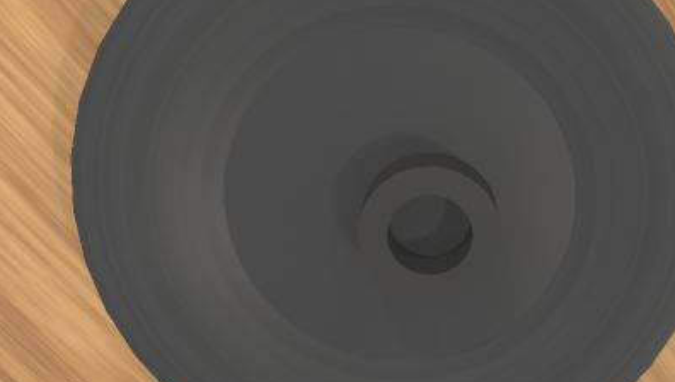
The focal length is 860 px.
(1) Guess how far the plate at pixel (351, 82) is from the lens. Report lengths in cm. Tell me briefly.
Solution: The depth is 32.5 cm.
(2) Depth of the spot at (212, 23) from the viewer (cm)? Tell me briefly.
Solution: The camera is 31.5 cm from the spot at (212, 23).
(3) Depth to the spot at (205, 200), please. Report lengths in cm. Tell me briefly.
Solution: I'd say 34.3 cm.
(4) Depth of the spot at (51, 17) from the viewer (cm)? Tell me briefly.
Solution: Somewhere near 33.3 cm.
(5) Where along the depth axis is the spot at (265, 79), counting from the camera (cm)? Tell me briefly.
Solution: 32.7 cm or so.
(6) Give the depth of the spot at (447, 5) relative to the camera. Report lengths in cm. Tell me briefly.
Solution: Looks like 30.9 cm.
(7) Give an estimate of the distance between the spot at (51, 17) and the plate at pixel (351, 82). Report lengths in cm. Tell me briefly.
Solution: Approximately 10.8 cm.
